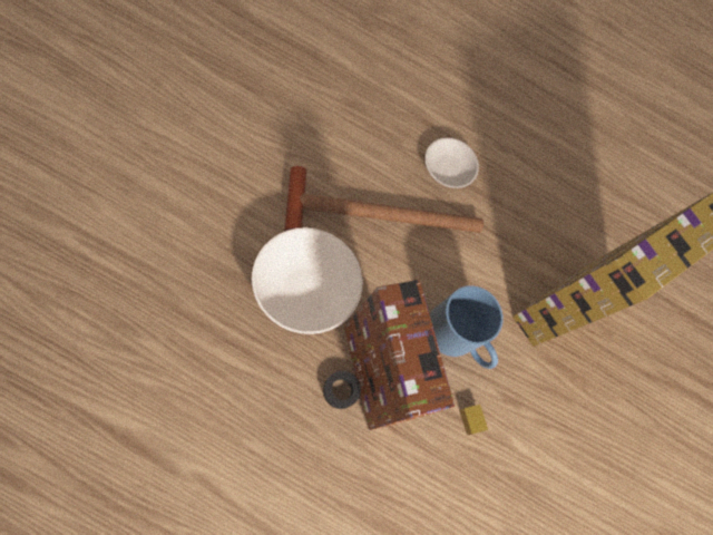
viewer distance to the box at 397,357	69.4 cm
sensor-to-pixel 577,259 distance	104.2 cm
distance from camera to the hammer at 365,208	96.0 cm
